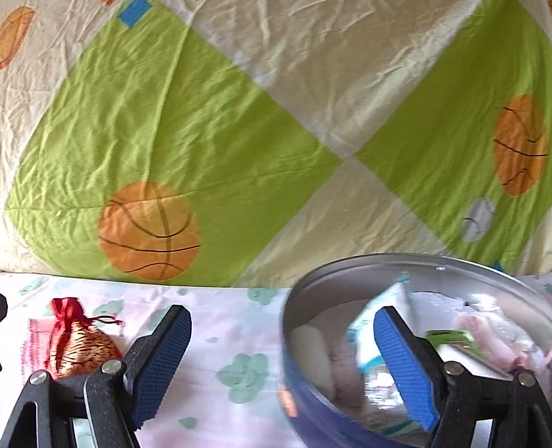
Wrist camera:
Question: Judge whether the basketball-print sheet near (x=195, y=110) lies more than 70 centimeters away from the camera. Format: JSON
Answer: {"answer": false}

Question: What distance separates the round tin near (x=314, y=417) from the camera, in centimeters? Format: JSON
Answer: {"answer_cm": 13.0}

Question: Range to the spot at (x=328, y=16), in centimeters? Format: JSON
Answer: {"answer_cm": 25.5}

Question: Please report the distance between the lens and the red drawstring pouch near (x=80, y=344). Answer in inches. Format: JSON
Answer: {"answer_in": 7.0}

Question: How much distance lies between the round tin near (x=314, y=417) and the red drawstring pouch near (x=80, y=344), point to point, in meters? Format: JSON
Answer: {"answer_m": 0.192}

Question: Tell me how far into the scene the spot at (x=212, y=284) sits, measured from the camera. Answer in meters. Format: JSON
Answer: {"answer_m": 0.386}

